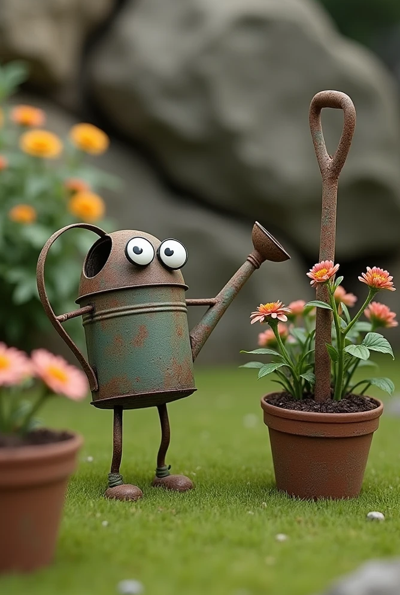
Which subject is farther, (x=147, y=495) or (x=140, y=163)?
(x=140, y=163)

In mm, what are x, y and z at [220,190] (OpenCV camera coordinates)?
(167, -890, 5704)

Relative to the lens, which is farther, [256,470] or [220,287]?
[220,287]

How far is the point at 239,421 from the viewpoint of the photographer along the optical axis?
373cm

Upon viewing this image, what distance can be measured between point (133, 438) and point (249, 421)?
2.45 feet

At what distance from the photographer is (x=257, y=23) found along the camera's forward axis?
5609mm

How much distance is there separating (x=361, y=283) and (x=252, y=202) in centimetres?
155

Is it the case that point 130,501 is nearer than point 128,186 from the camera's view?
Yes

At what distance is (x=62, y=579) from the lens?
152 centimetres

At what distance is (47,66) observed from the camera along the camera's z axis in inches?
212

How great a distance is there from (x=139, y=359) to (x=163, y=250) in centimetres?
37

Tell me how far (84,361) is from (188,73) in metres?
3.80

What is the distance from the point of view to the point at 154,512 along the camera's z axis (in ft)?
6.71

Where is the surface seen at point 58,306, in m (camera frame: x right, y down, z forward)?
(-0.89, 0.05, 4.30)

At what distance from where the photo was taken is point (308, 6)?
20.8 ft

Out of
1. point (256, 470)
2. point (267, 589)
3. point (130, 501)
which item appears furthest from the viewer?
point (256, 470)

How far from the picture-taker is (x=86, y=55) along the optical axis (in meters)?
5.88

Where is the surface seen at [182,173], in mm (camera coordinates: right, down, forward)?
(-143, -1042, 5739)

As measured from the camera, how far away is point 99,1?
18.9ft

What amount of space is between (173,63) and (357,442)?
4.06 meters

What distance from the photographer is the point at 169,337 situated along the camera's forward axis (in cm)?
223

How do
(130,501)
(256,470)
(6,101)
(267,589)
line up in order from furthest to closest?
(6,101) → (256,470) → (130,501) → (267,589)

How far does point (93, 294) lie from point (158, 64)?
12.2 ft
